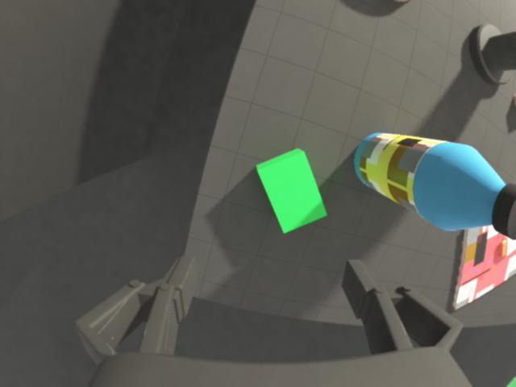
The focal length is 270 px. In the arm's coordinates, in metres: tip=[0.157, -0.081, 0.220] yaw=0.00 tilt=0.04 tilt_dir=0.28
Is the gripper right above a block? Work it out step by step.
Block: at (292, 189)
Spot straight below the gripper: (259, 198)
Error right in the image ≈ 0.029 m
Error up in the image ≈ 0.019 m
Image right, in the arm's axes = (cos(yaw), sin(yaw)) = (cos(0.00), sin(0.00)) = (1.000, 0.000)
Image up, in the arm's axes = (-sin(yaw), cos(yaw)) = (0.000, 1.000)
Move = error right · image right + error up · image up = 0.029 · (1.000, 0.000) + 0.019 · (0.000, 1.000) = (0.029, 0.019) m
Goal = tip + move = (0.157, -0.081) + (0.029, 0.019) = (0.186, -0.062) m
Length of the move = √(0.029² + 0.019²) = 0.035 m
Lined up (within 0.02 m)? 0.035 ≥ 0.02, so no
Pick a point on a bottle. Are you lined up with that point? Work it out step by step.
Bottle: at (438, 181)
Spot straight below the gripper: (259, 198)
Error right in the image ≈ 0.105 m
Error up in the image ≈ 0.053 m
Image right, in the arm's axes = (cos(yaw), sin(yaw)) = (cos(0.00), sin(0.00)) = (1.000, 0.000)
Image up, in the arm's axes = (-sin(yaw), cos(yaw)) = (0.000, 1.000)
Move = error right · image right + error up · image up = 0.105 · (1.000, 0.000) + 0.053 · (0.000, 1.000) = (0.105, 0.053) m
Goal = tip + move = (0.157, -0.081) + (0.105, 0.053) = (0.262, -0.028) m
Length of the move = √(0.105² + 0.053²) = 0.118 m
Lined up (within 0.02 m)? 0.118 ≥ 0.02, so no
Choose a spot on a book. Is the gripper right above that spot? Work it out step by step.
Book: at (481, 264)
Spot straight below the gripper: (259, 198)
Error right in the image ≈ 0.371 m
Error up in the image ≈ -0.103 m
Image right, in the arm's axes = (cos(yaw), sin(yaw)) = (cos(0.00), sin(0.00)) = (1.000, 0.000)
Image up, in the arm's axes = (-sin(yaw), cos(yaw)) = (0.000, 1.000)
Move = error right · image right + error up · image up = 0.371 · (1.000, 0.000) + (-0.103) · (0.000, 1.000) = (0.371, -0.103) m
Goal = tip + move = (0.157, -0.081) + (0.371, -0.103) = (0.528, -0.184) m
Length of the move = √(0.371² + (-0.103)²) = 0.385 m
Lined up (within 0.02 m)? 0.385 ≥ 0.02, so no
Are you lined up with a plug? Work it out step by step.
Plug: at (507, 247)
Spot straight below the gripper: (259, 198)
Error right in the image ≈ 0.421 m
Error up in the image ≈ -0.070 m
Image right, in the arm's axes = (cos(yaw), sin(yaw)) = (cos(0.00), sin(0.00)) = (1.000, 0.000)
Image up, in the arm's axes = (-sin(yaw), cos(yaw)) = (0.000, 1.000)
Move = error right · image right + error up · image up = 0.421 · (1.000, 0.000) + (-0.070) · (0.000, 1.000) = (0.421, -0.070) m
Goal = tip + move = (0.157, -0.081) + (0.421, -0.070) = (0.578, -0.151) m
Length of the move = √(0.421² + (-0.070)²) = 0.427 m
Lined up (within 0.02 m)? 0.427 ≥ 0.02, so no
